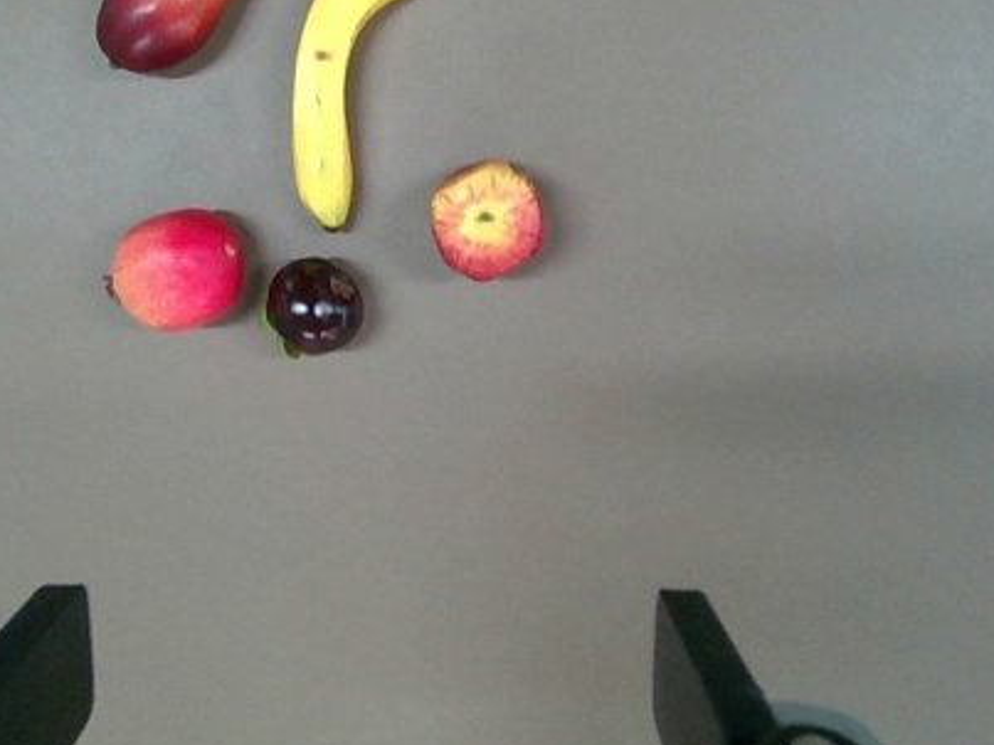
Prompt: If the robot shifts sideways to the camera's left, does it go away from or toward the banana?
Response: toward

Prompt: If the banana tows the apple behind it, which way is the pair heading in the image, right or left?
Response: left

